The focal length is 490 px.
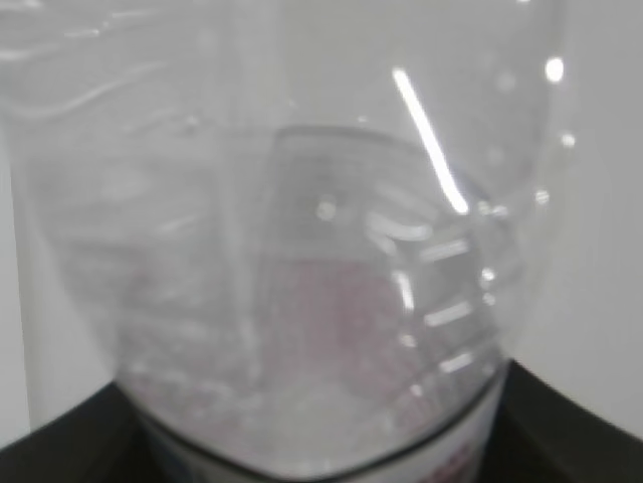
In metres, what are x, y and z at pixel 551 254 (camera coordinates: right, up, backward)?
(0.163, -0.022, -0.356)

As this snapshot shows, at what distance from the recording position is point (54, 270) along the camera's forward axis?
402 mm

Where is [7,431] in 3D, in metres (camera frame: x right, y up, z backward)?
(-0.234, -0.154, -0.367)

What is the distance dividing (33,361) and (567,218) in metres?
0.432

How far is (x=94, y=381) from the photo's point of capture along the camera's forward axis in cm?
41.0

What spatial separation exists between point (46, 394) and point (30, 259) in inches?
4.46

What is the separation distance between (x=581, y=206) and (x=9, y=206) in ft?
1.403

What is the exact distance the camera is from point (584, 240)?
1.164 feet

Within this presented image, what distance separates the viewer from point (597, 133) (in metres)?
0.358

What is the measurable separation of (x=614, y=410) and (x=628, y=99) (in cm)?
21.9

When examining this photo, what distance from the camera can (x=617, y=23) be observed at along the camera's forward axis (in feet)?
1.183

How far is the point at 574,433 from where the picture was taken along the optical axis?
69mm

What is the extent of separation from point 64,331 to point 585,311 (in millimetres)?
402

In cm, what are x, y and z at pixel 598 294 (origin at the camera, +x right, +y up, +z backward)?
(19.4, -5.0, -35.1)

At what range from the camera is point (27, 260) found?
403 millimetres

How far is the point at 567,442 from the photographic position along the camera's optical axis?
0.068m

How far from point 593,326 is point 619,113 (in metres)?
0.153

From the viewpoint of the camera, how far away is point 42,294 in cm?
40.6
